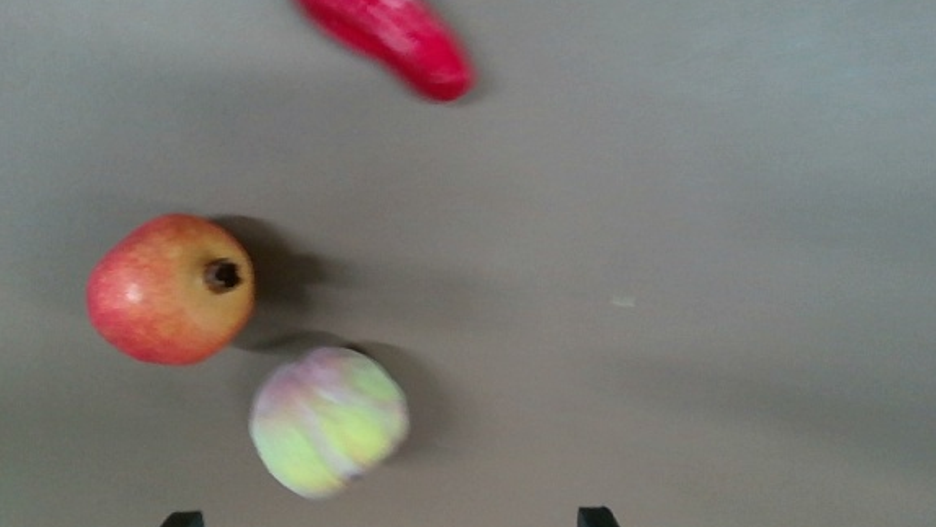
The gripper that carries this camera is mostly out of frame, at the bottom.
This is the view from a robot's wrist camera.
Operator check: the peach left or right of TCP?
Left.
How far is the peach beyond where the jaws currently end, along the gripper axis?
5.5 inches.
